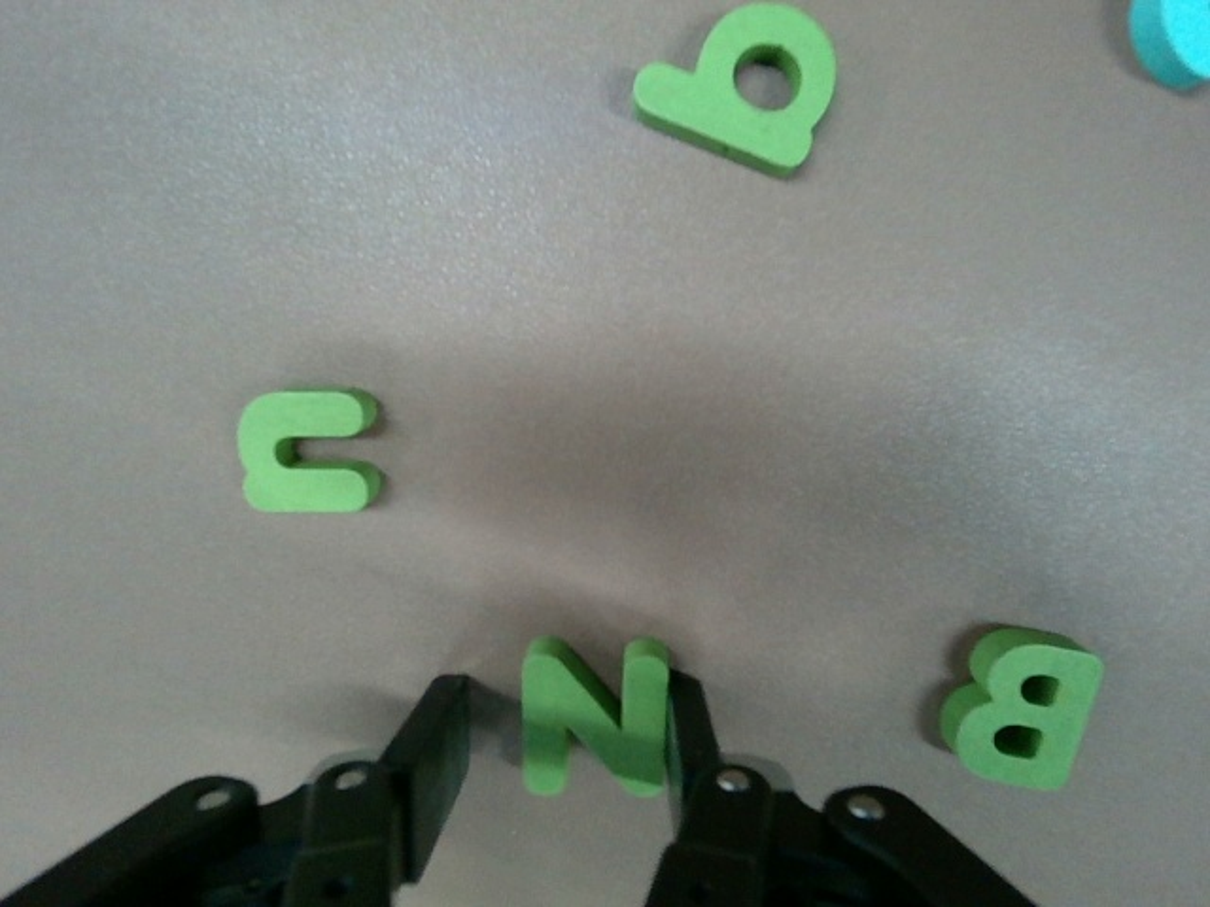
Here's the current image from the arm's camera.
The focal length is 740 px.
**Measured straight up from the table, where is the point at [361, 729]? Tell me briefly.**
Measured up from the table, the point at [361, 729] is at 0 cm.

